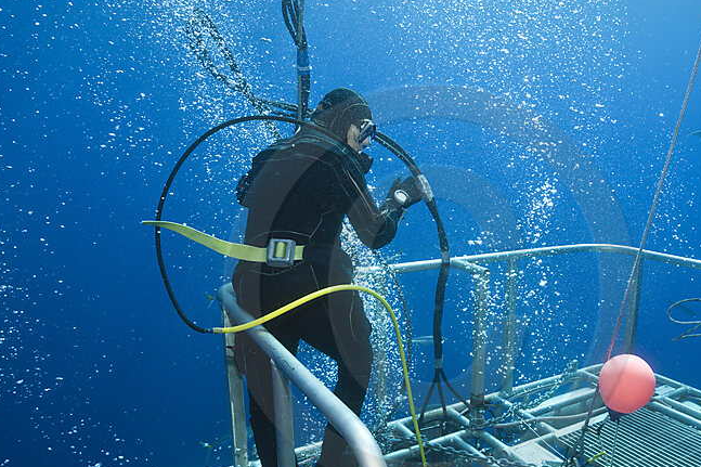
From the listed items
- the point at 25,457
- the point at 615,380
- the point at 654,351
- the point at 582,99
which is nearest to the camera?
the point at 615,380

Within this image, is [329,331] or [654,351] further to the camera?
[654,351]

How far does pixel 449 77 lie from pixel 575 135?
54.9ft

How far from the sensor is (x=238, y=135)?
34.5 ft

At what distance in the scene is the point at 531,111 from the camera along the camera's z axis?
2000 cm

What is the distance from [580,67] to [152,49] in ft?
66.1

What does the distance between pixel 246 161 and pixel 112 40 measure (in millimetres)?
2903

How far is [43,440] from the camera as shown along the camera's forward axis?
8.50 m

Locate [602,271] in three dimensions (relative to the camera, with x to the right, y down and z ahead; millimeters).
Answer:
(5637, 842, 9328)

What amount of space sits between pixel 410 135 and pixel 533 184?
9210 millimetres

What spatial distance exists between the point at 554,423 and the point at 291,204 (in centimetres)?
248

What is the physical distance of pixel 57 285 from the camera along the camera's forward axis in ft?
30.7

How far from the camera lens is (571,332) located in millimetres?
21985

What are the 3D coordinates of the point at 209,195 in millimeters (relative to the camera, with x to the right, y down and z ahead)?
(-3371, -873, 12704)

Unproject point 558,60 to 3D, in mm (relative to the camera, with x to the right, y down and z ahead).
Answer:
(10015, -8164, 21156)

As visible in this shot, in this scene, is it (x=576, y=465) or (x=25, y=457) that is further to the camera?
(x=25, y=457)

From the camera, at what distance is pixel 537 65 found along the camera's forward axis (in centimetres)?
2400

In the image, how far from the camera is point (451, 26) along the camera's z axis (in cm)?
2011

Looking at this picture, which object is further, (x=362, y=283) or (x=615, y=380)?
(x=362, y=283)

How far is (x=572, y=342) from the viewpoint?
2050cm

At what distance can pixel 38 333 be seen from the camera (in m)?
8.08

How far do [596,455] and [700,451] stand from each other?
742 millimetres

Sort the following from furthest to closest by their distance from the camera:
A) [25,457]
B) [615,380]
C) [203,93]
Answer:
[203,93]
[25,457]
[615,380]
